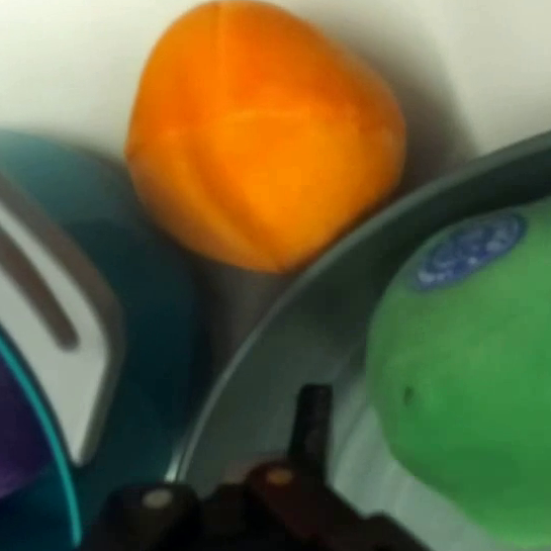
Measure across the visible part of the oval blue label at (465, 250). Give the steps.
Physical span ~ 2.2 cm
Opposite edges: (414, 281), (522, 217)
Span in pixels = sqrt((522 - 414)**2 + (281 - 217)**2) = 126 px
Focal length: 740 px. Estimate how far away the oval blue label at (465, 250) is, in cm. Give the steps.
Distance = focal length * physical span / span in pixels = 740 * 2.2 / 126 = 12.9 cm
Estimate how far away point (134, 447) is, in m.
0.146
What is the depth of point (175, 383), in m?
0.164
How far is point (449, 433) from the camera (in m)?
0.123
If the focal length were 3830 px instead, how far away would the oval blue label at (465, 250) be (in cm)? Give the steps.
Distance = focal length * physical span / span in pixels = 3830 * 2.2 / 126 = 66.9 cm
